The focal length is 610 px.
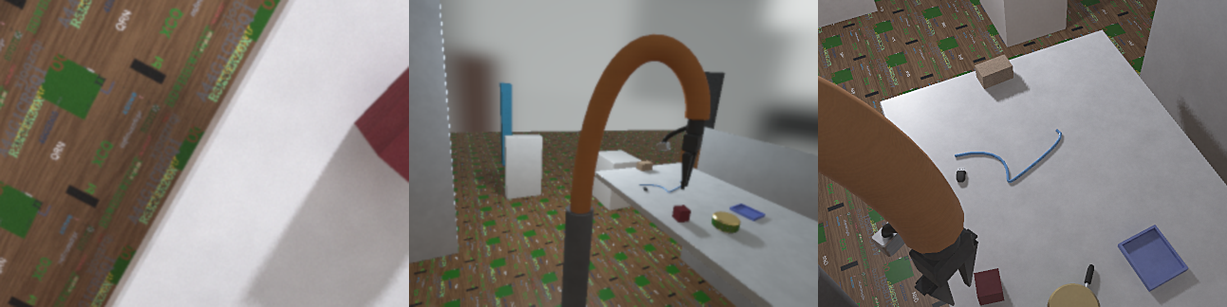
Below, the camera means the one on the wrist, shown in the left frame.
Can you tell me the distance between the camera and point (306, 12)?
231mm

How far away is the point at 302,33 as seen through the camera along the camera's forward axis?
23.4 cm

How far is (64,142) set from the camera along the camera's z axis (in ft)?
3.300

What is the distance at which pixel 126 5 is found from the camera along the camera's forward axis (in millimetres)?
931

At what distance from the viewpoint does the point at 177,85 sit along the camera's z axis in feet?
3.177

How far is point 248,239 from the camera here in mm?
262

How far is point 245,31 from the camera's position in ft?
3.073

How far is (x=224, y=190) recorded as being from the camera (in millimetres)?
256
